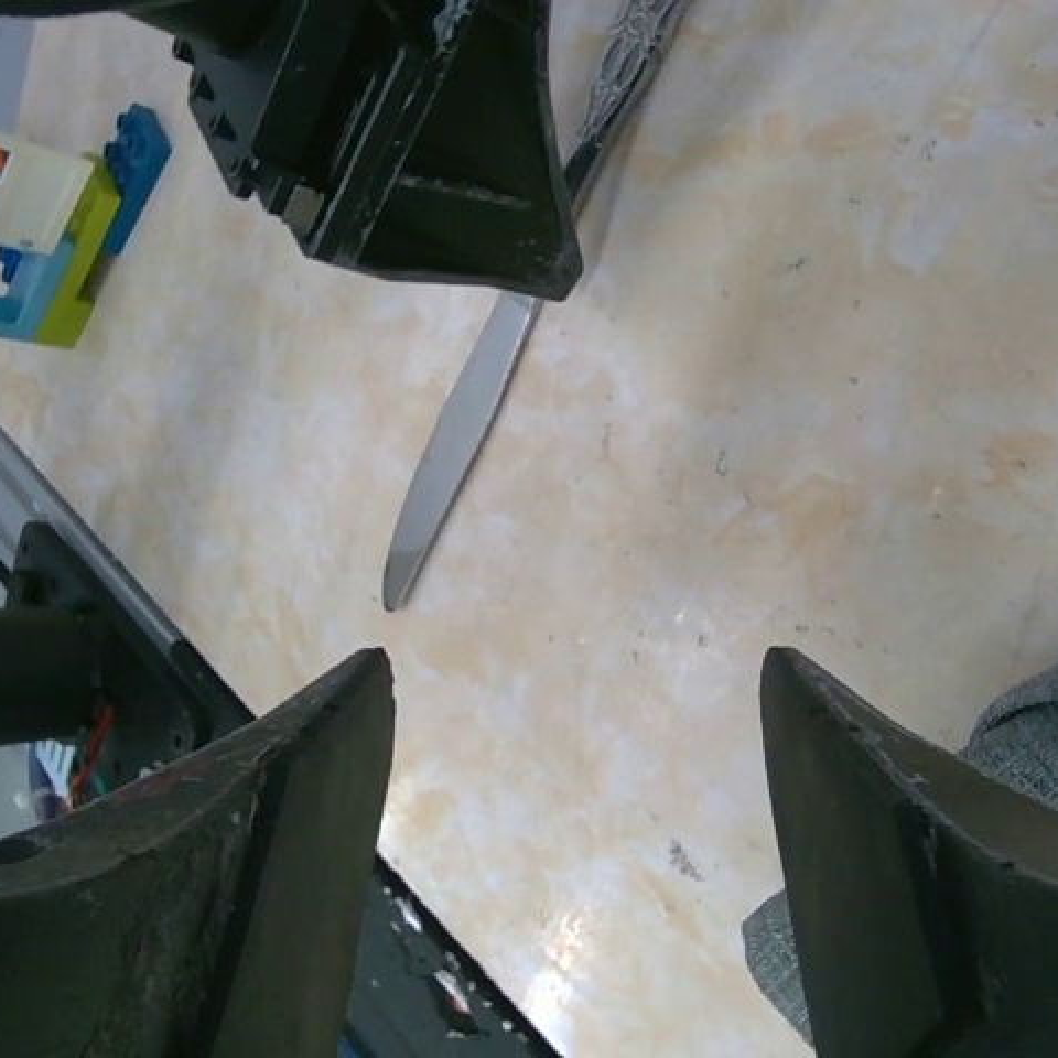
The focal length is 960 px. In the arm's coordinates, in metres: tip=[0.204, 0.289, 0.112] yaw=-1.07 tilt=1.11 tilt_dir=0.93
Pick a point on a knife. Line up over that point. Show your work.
Knife: pixel (424, 505)
Where the gripper would land: (845, 650)
Gap right in the picture ≈ -0.148 m
Gap up in the picture ≈ 0.044 m
Picture right, in the arm's axes = (cos(yaw), sin(yaw)) = (cos(-1.07), sin(-1.07)) = (0.480, -0.877)
Picture up, in the arm's axes = (-sin(yaw), cos(yaw)) = (0.877, 0.480)
Move = gap right · picture right + gap up · picture up = -0.148 · (0.480, -0.877) + 0.044 · (0.877, 0.480) = (-0.032, 0.151) m
Goal = tip + move = (0.204, 0.289) + (-0.032, 0.151) = (0.172, 0.440) m
Distance to move = √((-0.032)² + 0.151²) = 0.154 m
Lined up already (within 0.02 m)? 0.154 ≥ 0.02, so no
